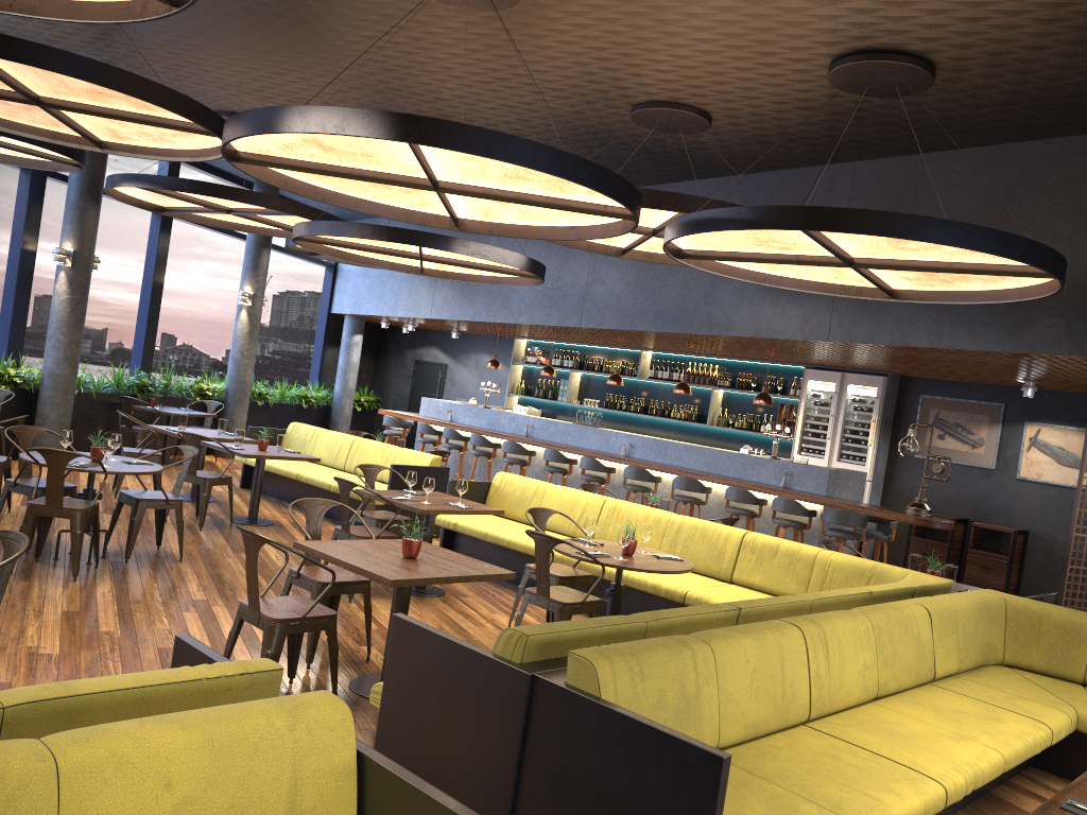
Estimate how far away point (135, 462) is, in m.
7.458
